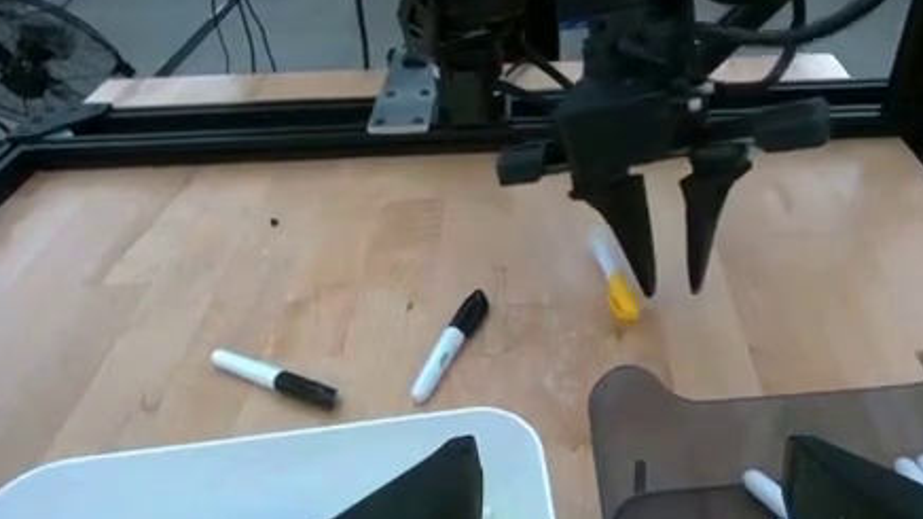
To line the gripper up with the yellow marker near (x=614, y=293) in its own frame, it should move 0.02 m to the right and 0.06 m down.
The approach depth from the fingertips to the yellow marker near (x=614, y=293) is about 0.31 m.
